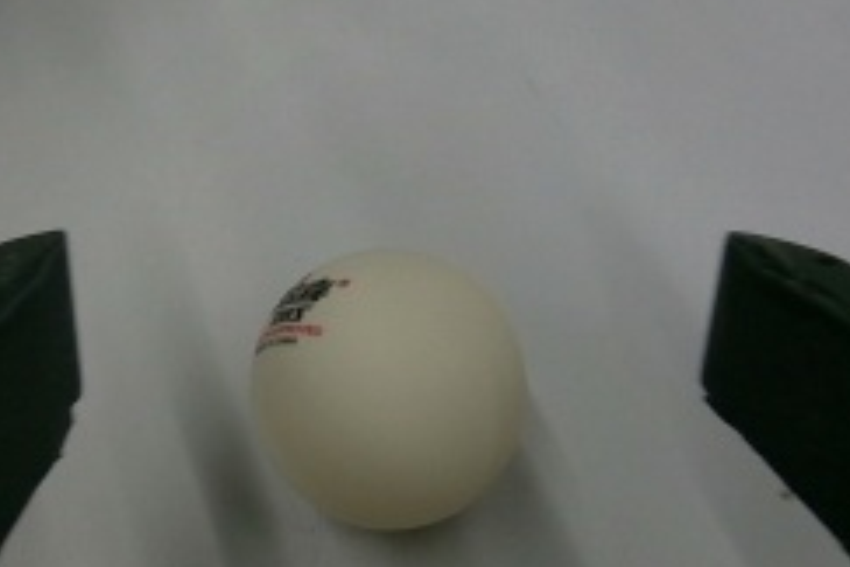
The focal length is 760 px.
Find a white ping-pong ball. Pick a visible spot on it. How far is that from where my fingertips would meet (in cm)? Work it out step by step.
Where the fingertips would meet: at (387, 267), depth ≈ 11.2 cm
White ping-pong ball: at (386, 386), depth ≈ 9.5 cm
Forward = object depth − fingertip depth = 9.5 − 11.2 = -1.7 cm
Right of the fingertips ≈ -0.2 cm
Down from the fingertips ≈ 1.4 cm
Straight-line distance = √(forward² + right² + down²) = √((-1.7)² + (-0.2)² + 1.4²) = 2.2 cm
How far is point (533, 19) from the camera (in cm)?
17.8
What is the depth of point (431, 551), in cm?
11.9
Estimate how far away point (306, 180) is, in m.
0.152
